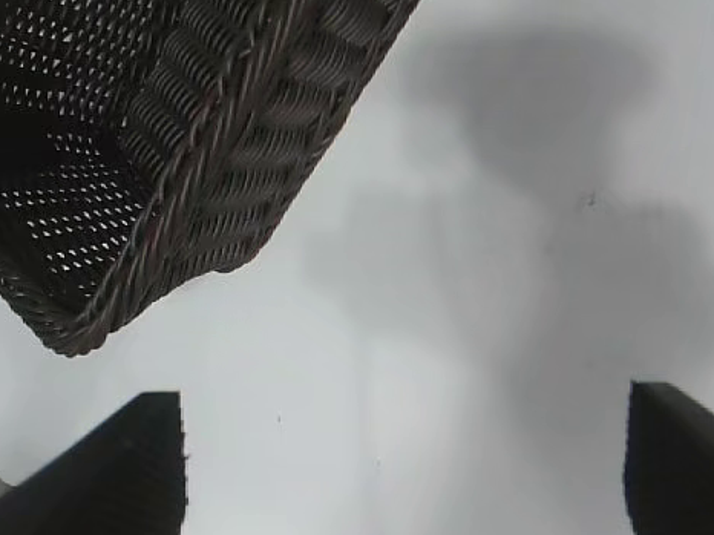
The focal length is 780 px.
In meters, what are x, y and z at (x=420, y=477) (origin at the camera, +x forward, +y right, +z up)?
(0.302, 0.024, -0.079)

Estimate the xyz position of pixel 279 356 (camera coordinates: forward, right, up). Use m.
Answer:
(0.342, -0.033, -0.038)

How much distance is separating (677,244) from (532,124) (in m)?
0.065

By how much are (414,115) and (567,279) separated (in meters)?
0.087

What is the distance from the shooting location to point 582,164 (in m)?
0.269

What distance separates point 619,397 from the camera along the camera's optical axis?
10.32 inches

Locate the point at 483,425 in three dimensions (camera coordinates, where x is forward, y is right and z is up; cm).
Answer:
(28.9, 4.6, -5.7)

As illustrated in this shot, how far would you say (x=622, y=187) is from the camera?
0.857 feet

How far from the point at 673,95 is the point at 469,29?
79 millimetres

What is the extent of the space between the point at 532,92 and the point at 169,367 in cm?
21.0

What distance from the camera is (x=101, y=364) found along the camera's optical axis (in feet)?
1.331

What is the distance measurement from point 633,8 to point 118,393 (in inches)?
11.41

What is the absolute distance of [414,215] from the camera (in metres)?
0.305

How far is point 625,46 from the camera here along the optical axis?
0.858 feet

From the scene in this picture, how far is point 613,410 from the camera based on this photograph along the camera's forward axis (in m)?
0.264

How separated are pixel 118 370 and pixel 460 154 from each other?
0.209 metres

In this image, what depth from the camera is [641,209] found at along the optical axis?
25.8cm

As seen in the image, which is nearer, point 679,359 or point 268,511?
point 679,359

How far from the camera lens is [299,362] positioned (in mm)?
336
